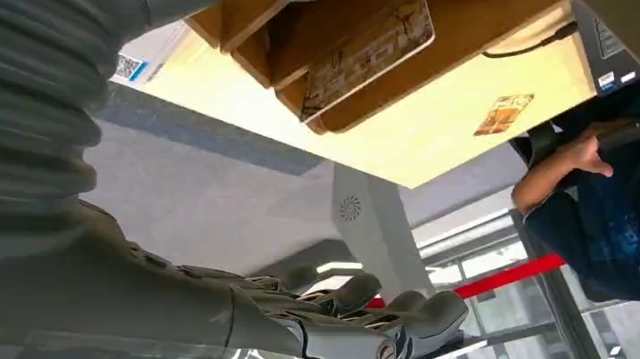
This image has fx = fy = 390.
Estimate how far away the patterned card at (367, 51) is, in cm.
14.5
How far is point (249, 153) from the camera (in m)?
1.780
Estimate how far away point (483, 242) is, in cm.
294.5
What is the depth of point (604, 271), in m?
0.674
